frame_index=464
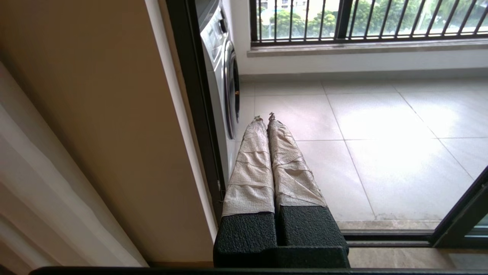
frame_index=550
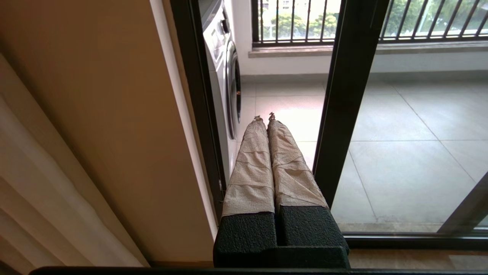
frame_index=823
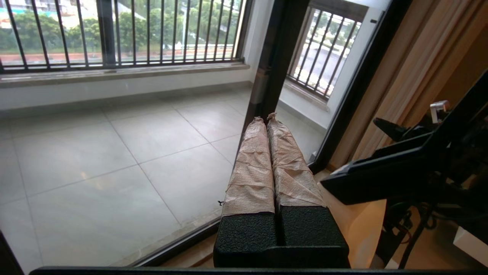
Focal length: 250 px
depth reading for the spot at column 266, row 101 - 939 mm
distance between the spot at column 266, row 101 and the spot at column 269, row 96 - 21 mm
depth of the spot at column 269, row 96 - 931 mm
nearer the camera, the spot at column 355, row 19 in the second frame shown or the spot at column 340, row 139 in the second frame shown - the spot at column 355, row 19 in the second frame shown
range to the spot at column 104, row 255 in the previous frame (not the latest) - 488 mm
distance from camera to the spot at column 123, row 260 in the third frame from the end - 540 mm
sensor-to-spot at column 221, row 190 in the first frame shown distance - 712 mm
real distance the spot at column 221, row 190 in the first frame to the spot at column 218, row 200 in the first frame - 36 mm
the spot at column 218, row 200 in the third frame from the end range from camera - 722 mm
